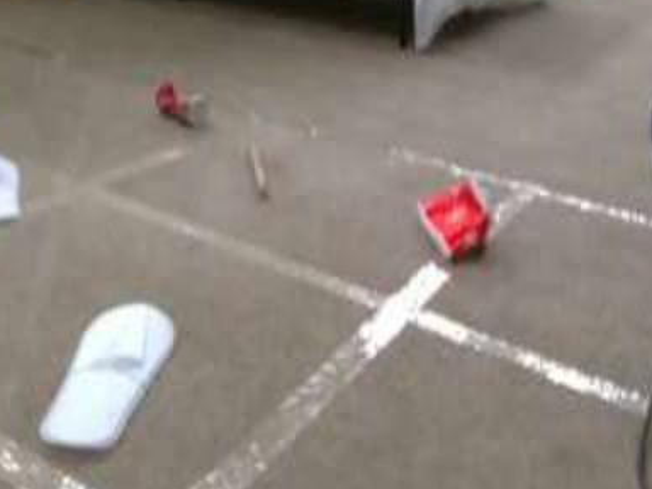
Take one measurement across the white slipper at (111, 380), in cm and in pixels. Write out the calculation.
True size ≈ 9.4 cm
Opposite edges: (73, 361), (143, 396)
Apparent size = √((143 − 73)² + (396 − 361)²) = 78 px
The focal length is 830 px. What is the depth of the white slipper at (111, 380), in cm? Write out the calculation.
Depth = focal length × true size ÷ apparent size = 830 × 9.4 ÷ 78 = 100.0 cm
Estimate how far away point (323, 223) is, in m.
1.412
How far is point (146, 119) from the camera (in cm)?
187.9
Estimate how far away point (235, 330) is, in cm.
108.2
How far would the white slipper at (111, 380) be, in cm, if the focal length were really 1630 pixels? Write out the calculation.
Depth = focal length × true size ÷ apparent size = 1630 × 9.4 ÷ 78 = 196.4 cm
